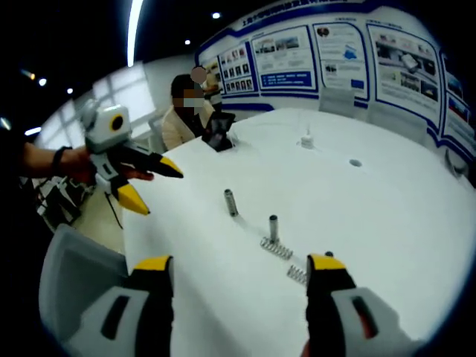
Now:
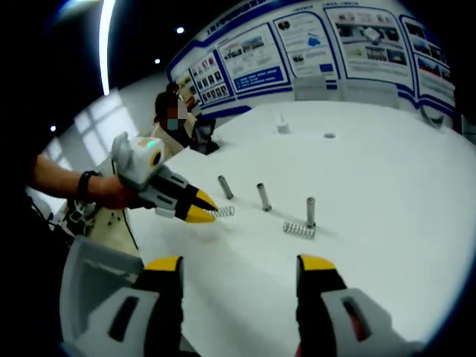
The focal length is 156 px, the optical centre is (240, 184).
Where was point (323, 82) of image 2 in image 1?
[352, 98]
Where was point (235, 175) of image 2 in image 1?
[244, 187]
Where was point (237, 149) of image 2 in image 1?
[252, 154]
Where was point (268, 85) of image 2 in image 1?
[295, 88]
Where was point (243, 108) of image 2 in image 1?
[265, 106]
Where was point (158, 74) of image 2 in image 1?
[187, 55]
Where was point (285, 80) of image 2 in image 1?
[313, 87]
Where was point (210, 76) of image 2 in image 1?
[237, 67]
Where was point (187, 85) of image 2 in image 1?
[213, 71]
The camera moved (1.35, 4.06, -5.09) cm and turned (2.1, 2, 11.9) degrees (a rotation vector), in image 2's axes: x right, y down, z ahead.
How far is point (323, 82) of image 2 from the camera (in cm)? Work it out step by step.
Match in image 1: (352, 98)
Lens distortion: too large to triangulate
Depth by eye ≈ 136.0 cm
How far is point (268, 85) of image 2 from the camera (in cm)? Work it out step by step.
Match in image 1: (295, 88)
Lens distortion: too large to triangulate
Depth by eye ≈ 207.1 cm
